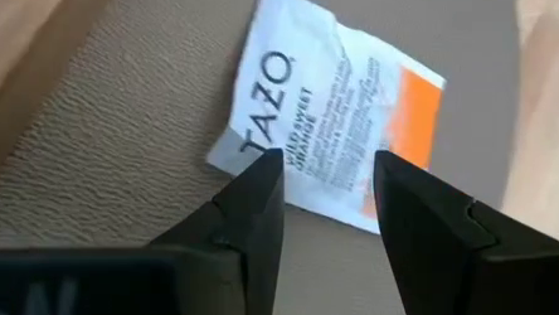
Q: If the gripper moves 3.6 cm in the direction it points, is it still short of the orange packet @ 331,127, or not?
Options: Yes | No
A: No
